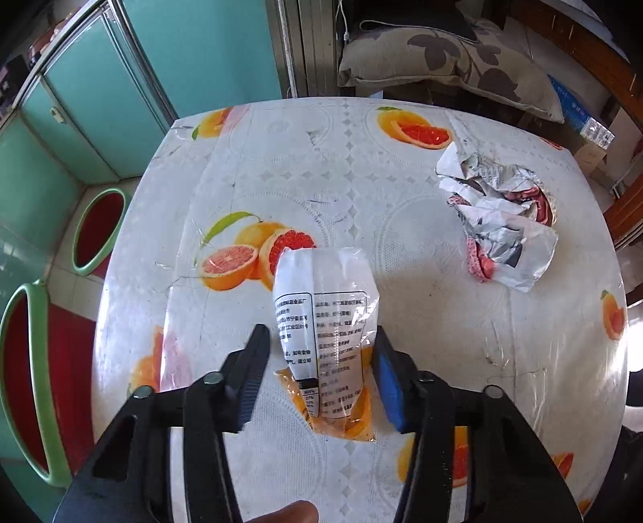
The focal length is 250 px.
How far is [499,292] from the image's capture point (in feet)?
0.42

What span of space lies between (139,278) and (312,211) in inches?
5.39

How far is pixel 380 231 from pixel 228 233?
99 mm

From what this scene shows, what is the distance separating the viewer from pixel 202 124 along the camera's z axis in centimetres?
20.9

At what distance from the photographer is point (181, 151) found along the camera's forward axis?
196mm

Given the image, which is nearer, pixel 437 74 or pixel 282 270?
pixel 282 270

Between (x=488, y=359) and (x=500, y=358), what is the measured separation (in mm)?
11

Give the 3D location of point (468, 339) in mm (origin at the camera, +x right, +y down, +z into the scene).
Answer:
(89, 44, 120)

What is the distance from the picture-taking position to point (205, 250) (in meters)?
0.15

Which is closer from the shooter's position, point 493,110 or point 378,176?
point 378,176

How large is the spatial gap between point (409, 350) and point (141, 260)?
0.635ft

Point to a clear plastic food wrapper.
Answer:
[326,322]

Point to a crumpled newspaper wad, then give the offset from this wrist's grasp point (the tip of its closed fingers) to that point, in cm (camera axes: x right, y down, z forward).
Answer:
(498, 213), offset (8.9, -5.9, -3.6)

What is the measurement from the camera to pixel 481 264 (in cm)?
12.0

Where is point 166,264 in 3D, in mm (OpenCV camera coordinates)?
(-106, 0, 151)

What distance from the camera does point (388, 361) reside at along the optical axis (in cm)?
8.6

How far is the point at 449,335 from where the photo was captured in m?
0.12

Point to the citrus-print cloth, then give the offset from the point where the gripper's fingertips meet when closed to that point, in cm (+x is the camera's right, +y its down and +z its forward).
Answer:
(422, 322), offset (6.0, -0.2, -0.4)

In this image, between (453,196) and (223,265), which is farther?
(223,265)

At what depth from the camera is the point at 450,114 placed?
19.4cm
